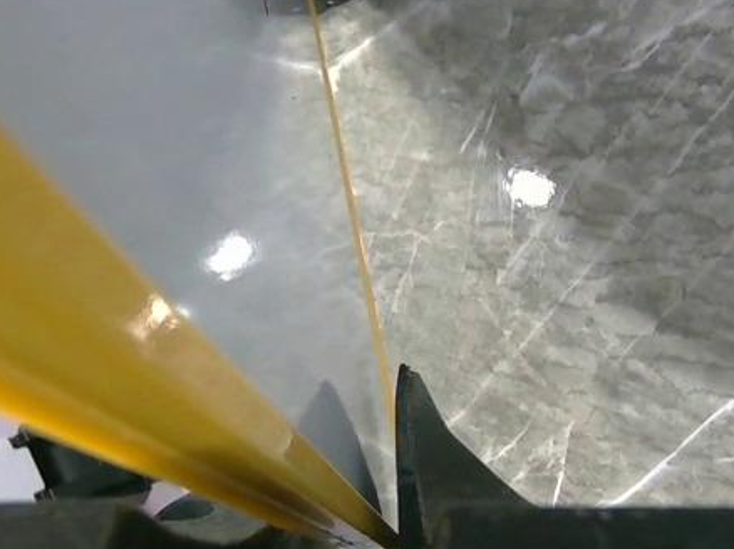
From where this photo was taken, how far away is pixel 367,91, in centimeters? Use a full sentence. From where the picture was taken, pixel 367,91 is about 34.7 cm away.
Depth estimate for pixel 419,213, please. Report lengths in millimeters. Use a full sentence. The distance from the camera to pixel 419,213 is 338 mm.
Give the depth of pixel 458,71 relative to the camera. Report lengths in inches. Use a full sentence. Along the camera's viewing axis, pixel 458,71 is 11.8 in out.
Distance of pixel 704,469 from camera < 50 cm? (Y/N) Y.
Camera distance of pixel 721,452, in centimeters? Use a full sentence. The distance between the lens and pixel 721,452 is 24.3 cm.
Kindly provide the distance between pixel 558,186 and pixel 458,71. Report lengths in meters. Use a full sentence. Pixel 458,71 lies at a distance from pixel 558,186 of about 0.073 m.
